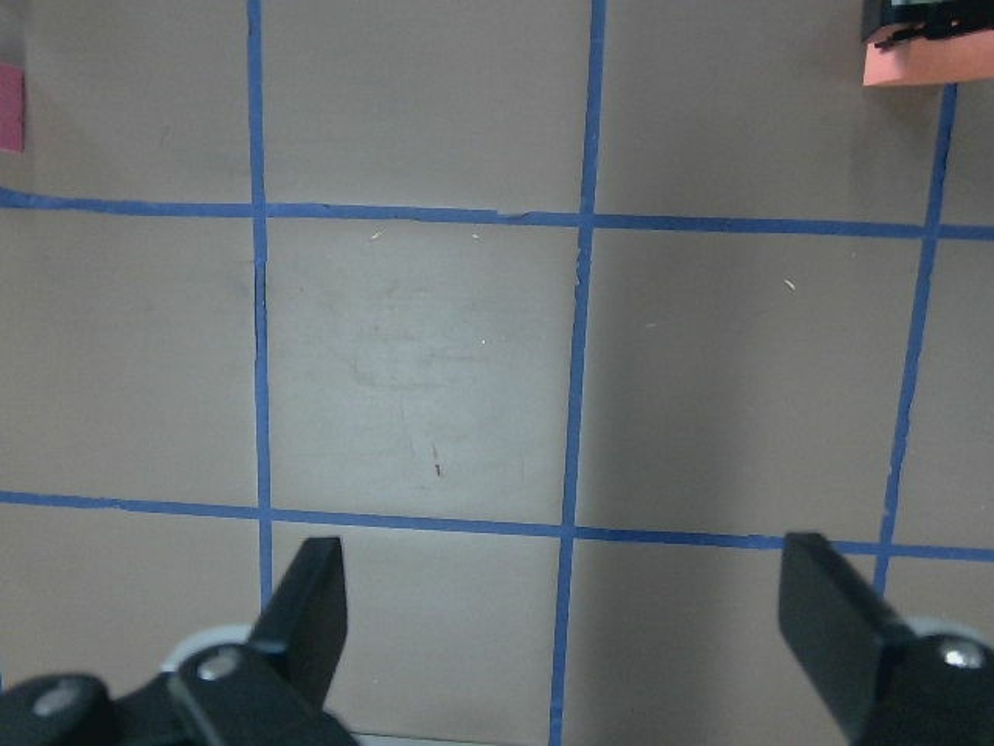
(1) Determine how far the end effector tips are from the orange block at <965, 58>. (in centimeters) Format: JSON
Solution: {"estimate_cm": 44}
